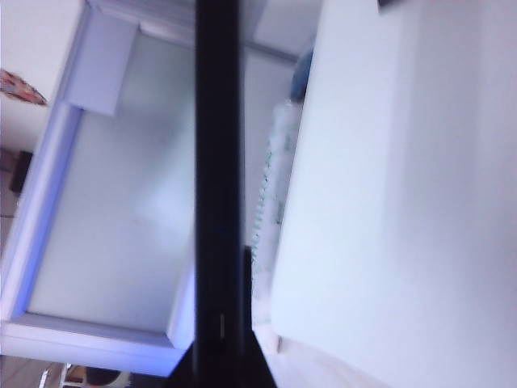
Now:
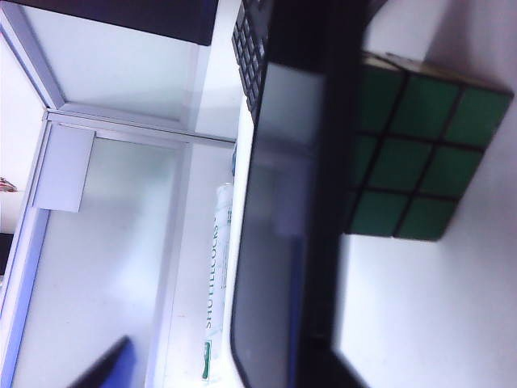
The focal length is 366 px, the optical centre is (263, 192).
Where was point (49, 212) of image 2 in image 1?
[80, 113]
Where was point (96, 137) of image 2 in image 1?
[139, 30]
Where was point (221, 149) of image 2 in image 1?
[280, 66]
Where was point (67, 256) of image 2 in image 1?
[97, 167]
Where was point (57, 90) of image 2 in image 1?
out of view
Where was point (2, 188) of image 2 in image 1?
[29, 99]
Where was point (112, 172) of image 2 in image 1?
[154, 77]
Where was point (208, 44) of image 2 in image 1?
out of view
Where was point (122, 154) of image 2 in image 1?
[166, 57]
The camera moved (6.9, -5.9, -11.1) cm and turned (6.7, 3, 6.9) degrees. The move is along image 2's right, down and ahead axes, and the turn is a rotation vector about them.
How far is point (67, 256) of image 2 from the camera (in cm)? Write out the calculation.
Same point in image 1: (97, 167)
Lens distortion: small
With the camera's turn undone = (97, 167) rotated by (-6.7, -3, -6.9) degrees = (74, 232)
Shift in y = 232 - 256 = -24 px
Pixels from centre = 232 - 192 = 40 px
Depth = (focal length * move down - pixels from centre * move ahead) / shift = (366 * (-5.9) - 40 * (-11.1)) / (-24) = (-2159.4 - (-444)) / (-24) = -1715.4 / (-24) = 71.5 cm
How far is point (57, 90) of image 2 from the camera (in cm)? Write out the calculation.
Same point in image 1: out of view, so can't triangulate
Estimated depth ~ 70.8 cm
